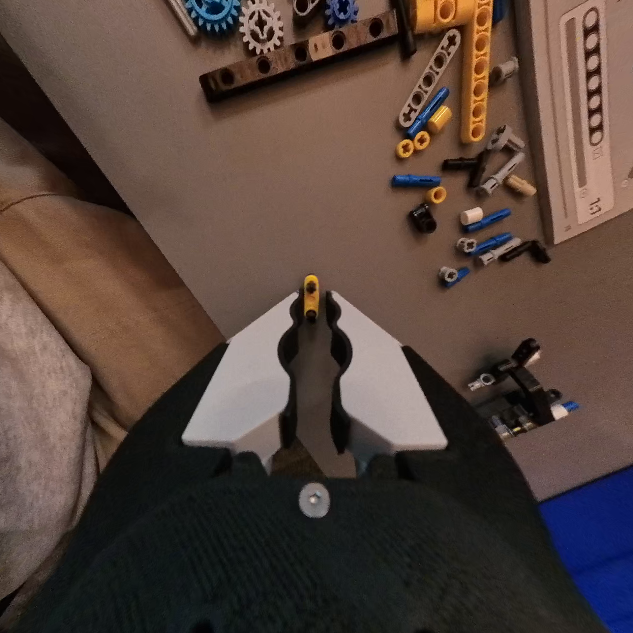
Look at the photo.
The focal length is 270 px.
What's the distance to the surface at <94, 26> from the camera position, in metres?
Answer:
approx. 0.106 metres
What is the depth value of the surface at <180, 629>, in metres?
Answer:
approx. 0.037 metres
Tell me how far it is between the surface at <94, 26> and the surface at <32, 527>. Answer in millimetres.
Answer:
approx. 278 millimetres
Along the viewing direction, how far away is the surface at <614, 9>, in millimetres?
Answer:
approx. 115 millimetres
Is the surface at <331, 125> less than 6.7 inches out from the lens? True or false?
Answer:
true
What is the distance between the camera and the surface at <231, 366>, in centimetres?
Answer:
approx. 8.5 centimetres
